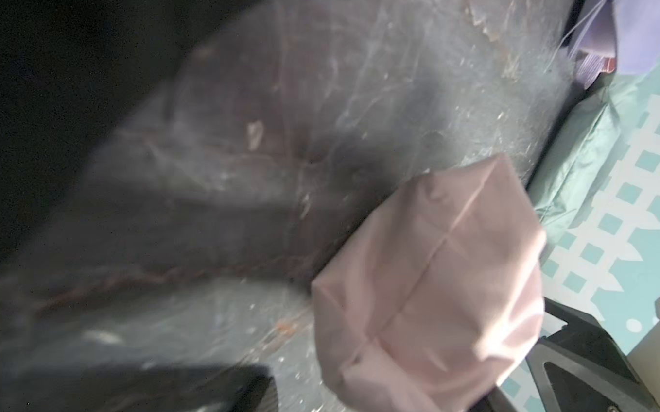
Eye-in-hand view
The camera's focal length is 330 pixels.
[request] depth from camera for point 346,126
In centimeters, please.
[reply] 7.4 cm
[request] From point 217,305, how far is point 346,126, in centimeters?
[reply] 4.5 cm
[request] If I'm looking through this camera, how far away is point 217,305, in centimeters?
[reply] 7.1 cm
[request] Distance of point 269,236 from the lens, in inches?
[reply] 2.8 in
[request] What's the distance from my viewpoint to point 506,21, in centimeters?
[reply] 10.5 cm
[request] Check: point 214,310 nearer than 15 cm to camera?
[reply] yep
